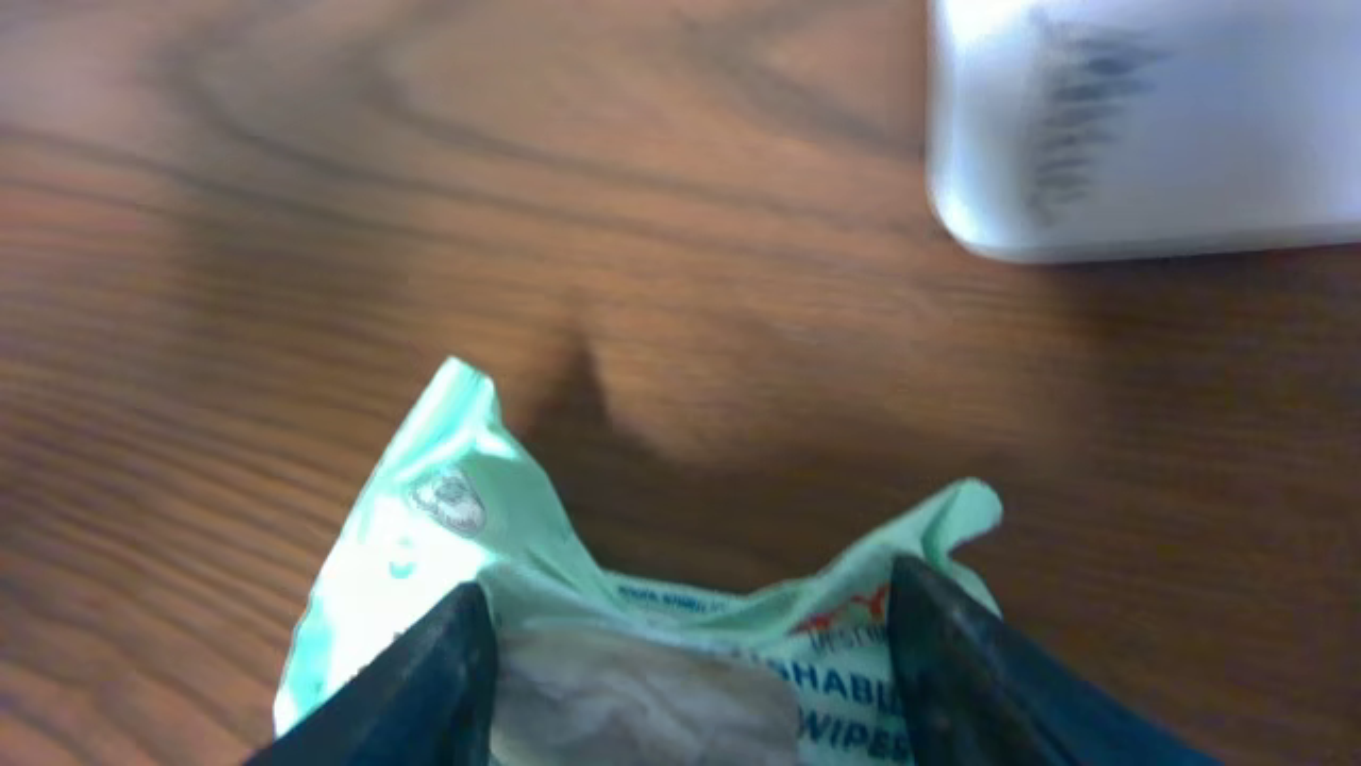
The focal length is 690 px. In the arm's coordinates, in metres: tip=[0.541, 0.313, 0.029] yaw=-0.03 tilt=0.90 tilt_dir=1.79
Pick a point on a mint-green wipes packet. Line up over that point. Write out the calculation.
Mint-green wipes packet: at (636, 626)
Where the gripper would land: (672, 633)
Error right in the picture ~ -0.005 m
Error up in the picture ~ 0.001 m
Picture right, in the arm's axes = (cos(yaw), sin(yaw)) = (cos(-0.03), sin(-0.03)) = (1.000, -0.030)
Picture up, in the arm's axes = (-sin(yaw), cos(yaw)) = (0.030, 1.000)
Move = error right * picture right + error up * picture up = -0.005 * (1.000, -0.030) + 0.001 * (0.030, 1.000) = (-0.005, 0.001) m
Target = tip + move = (0.541, 0.313) + (-0.005, 0.001) = (0.536, 0.314) m
Length of the move = sqrt((-0.005)**2 + 0.001**2) = 0.005 m
Lined up before moving (within 0.02 m)? 0.005 < 0.02, so yes
